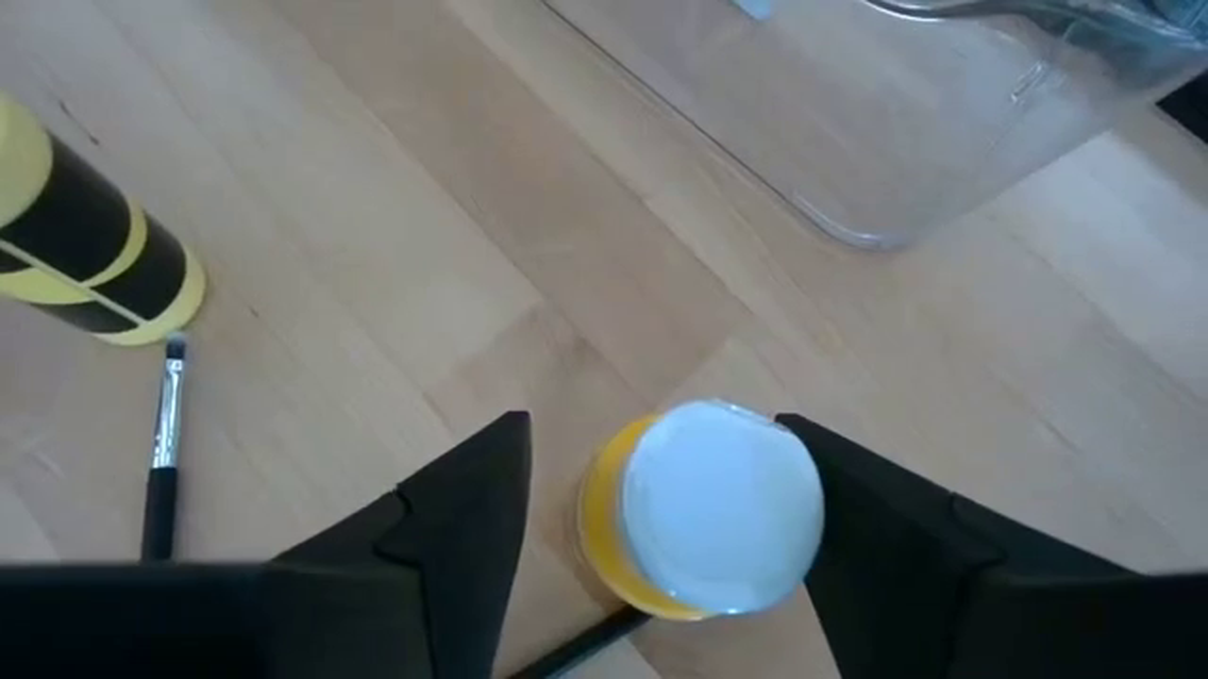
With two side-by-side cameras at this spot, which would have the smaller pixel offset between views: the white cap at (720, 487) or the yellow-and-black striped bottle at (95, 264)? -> the yellow-and-black striped bottle
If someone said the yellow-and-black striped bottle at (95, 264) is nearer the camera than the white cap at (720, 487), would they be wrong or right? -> wrong
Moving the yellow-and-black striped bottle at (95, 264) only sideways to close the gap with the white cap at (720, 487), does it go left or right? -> right
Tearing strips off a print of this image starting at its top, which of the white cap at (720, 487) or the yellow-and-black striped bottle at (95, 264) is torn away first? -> the yellow-and-black striped bottle
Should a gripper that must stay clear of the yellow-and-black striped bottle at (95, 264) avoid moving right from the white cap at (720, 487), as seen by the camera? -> no
